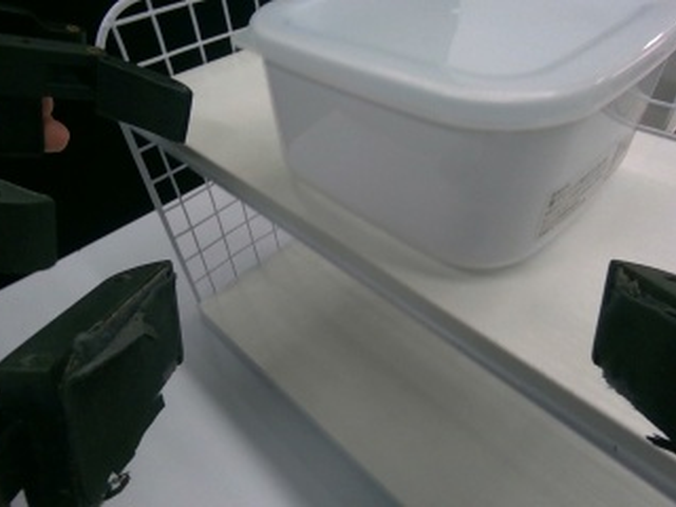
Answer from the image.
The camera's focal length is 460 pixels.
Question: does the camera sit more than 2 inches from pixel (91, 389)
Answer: yes

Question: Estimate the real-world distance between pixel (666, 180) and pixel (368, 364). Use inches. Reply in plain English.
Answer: The actual distance between pixel (666, 180) and pixel (368, 364) is close to 9.0 inches.

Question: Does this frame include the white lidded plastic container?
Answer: yes

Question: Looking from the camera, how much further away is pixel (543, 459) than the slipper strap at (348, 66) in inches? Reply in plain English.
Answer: I'd need a view that shows the slipper strap, and this one doesn't.

